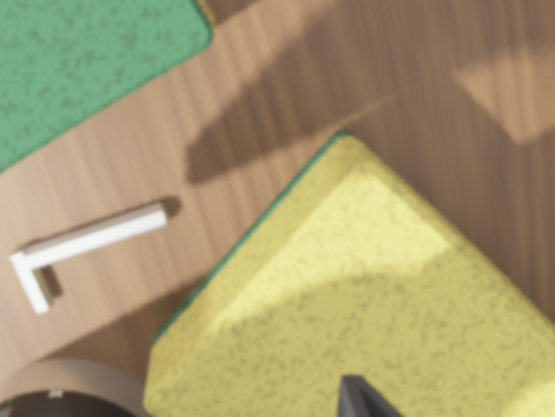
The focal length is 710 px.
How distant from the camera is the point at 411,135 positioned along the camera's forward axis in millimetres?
165

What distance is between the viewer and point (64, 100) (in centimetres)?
11.8

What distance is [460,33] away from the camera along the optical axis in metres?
0.158

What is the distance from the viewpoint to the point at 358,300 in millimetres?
143

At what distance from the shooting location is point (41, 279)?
0.166m

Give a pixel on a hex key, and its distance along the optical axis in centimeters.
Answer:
[80,245], 16.2 centimeters

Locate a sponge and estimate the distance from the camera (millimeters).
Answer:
(391,324), 145 millimeters
